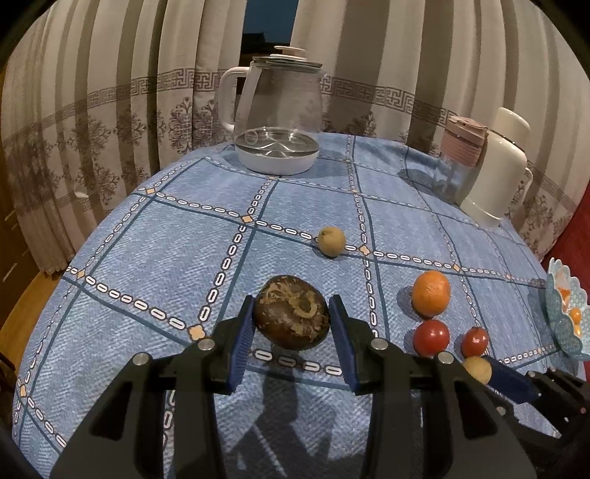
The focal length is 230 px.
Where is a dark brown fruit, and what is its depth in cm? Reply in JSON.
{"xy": [291, 317], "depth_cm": 10.6}
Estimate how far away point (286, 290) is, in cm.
11.6
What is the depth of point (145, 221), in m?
0.196
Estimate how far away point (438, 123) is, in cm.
41.9
